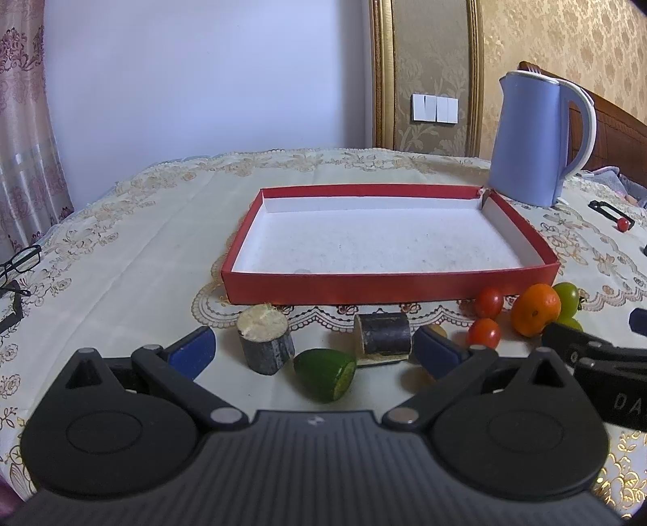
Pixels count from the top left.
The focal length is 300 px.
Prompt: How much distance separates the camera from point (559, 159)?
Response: 36.2 cm

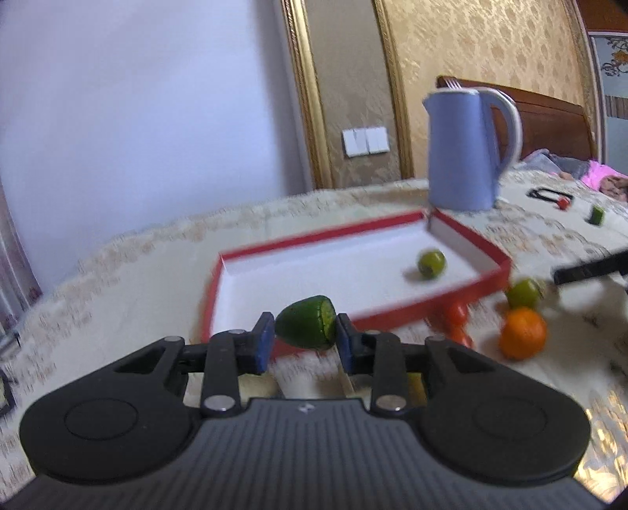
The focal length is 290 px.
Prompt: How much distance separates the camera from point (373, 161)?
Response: 98.7 cm

